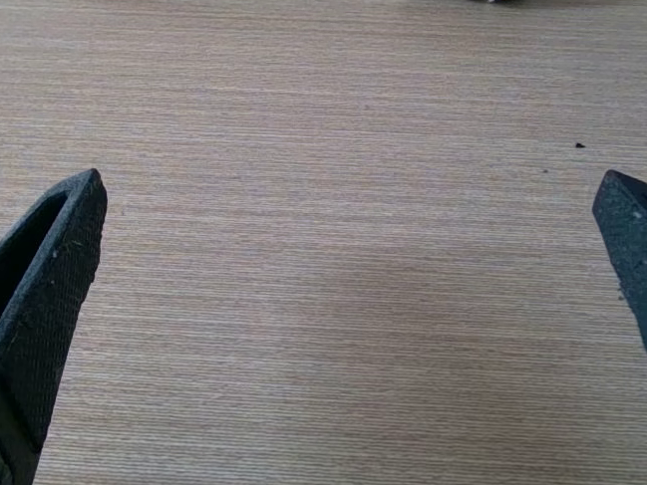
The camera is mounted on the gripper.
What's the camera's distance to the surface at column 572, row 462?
132mm
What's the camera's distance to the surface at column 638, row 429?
136mm
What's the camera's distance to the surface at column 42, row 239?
97mm
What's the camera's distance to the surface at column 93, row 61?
206mm
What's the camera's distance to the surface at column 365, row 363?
144mm
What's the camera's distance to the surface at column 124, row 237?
164mm
